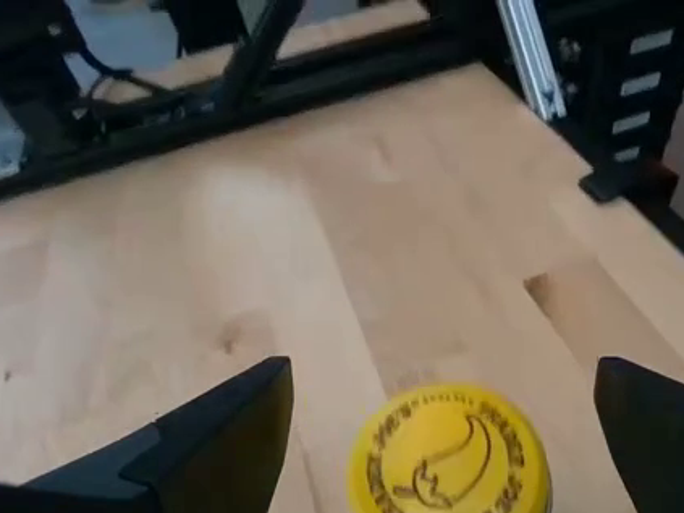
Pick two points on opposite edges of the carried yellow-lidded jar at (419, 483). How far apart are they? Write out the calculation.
Real span ≈ 4.6 cm
Edges: (348, 483), (548, 483)
Span in pixels = 548 − 348 = 200 px
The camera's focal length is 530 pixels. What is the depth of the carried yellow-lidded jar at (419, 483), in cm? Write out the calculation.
Distance from the camera = focal length × real span / span in pixels = 530 × 4.6 / 200 = 12.2 cm
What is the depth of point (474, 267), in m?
0.30
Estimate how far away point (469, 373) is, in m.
0.26
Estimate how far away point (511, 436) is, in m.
0.12
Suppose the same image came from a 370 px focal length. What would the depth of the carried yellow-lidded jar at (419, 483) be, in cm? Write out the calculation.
Distance from the camera = focal length × real span / span in pixels = 370 × 4.6 / 200 = 8.5 cm
